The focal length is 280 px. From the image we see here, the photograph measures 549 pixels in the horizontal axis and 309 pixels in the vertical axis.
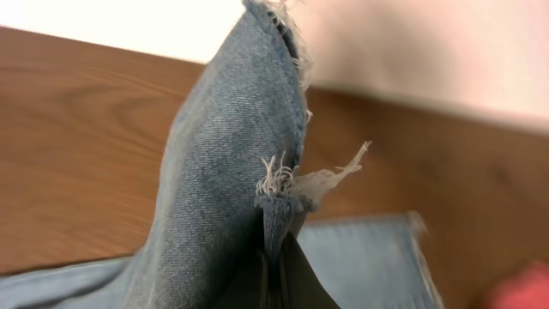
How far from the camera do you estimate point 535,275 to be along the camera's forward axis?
0.323m

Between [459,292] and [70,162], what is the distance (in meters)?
0.533

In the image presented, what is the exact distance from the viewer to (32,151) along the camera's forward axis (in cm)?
39.3

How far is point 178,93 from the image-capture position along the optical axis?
1.352 ft

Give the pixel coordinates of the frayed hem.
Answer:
[283, 185]

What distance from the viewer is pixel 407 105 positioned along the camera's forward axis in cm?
39.9

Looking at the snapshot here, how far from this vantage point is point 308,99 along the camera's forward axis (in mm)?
403

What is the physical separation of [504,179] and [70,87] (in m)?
0.633

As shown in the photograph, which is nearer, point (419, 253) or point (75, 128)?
point (419, 253)

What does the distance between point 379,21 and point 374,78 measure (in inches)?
3.95

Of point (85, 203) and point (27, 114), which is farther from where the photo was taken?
point (27, 114)

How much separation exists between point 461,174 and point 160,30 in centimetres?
44.6

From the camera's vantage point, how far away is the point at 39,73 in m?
0.428

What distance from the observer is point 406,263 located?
0.341 m

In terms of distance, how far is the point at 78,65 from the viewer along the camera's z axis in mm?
429

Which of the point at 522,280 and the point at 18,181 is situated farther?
the point at 18,181

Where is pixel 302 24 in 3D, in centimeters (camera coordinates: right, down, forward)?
(3.4, -14.4, 30.9)

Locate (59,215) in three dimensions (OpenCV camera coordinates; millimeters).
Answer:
(-283, 83, 367)
